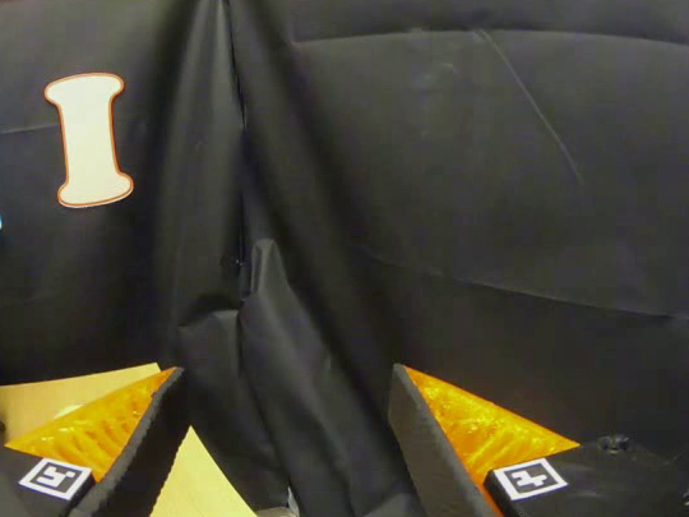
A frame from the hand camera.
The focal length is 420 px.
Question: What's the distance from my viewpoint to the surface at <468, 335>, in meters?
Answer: In camera coordinates, the surface at <468, 335> has a depth of 0.546m.

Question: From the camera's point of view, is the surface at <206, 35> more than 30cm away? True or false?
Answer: True.

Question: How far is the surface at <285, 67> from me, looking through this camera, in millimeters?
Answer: Looking through the camera, the surface at <285, 67> is about 640mm away.

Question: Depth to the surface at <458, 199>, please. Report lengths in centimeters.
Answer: The surface at <458, 199> appears at a camera distance of 51.0cm.

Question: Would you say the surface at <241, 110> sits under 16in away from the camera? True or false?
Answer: False.

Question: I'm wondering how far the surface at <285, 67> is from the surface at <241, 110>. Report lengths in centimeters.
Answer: The straight-line distance between the surface at <241, 110> and the surface at <285, 67> is 18.2cm.

